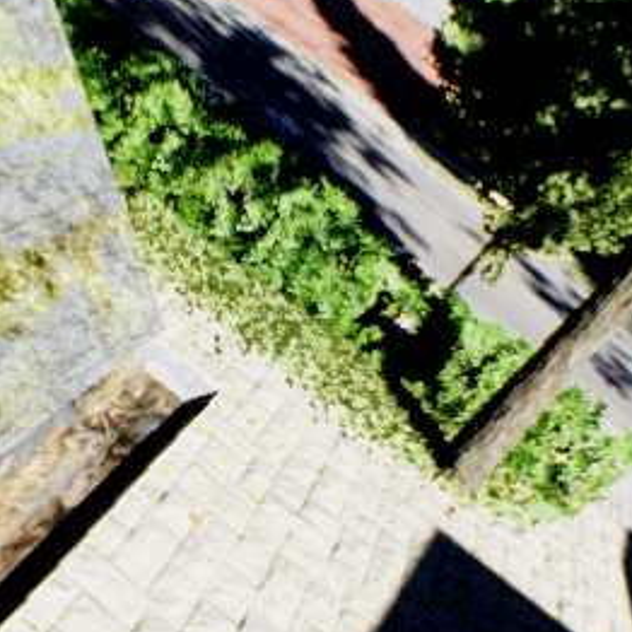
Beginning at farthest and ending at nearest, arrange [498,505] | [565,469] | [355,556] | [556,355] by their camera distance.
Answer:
[565,469]
[498,505]
[556,355]
[355,556]

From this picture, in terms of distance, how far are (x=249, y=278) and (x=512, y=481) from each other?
4.48 metres

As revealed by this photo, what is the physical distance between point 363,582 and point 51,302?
632cm

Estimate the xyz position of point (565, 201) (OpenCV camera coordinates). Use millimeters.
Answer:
(3629, -1633, 12197)

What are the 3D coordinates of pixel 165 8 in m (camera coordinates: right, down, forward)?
(-3.95, -7.77, 20.24)

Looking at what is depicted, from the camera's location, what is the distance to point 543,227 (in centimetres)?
1167

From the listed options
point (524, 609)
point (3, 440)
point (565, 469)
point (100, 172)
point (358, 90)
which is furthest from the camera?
point (358, 90)

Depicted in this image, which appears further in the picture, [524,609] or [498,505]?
[498,505]

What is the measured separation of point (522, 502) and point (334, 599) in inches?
172

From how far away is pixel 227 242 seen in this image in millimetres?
11357

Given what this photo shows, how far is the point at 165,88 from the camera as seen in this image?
34.5ft

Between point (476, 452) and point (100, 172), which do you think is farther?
point (476, 452)

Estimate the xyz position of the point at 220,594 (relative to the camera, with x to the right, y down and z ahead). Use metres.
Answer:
(-0.77, 2.25, 5.97)

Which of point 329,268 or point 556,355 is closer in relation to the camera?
point 556,355

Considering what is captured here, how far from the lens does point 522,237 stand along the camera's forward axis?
39.7ft

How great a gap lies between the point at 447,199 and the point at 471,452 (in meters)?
13.3

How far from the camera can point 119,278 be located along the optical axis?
1.68m

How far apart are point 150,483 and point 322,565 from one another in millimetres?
1784

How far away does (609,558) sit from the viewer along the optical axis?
10609mm

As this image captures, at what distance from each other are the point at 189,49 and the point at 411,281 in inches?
409

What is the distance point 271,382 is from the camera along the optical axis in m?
8.99

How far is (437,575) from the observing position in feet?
26.1

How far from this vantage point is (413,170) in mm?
22221
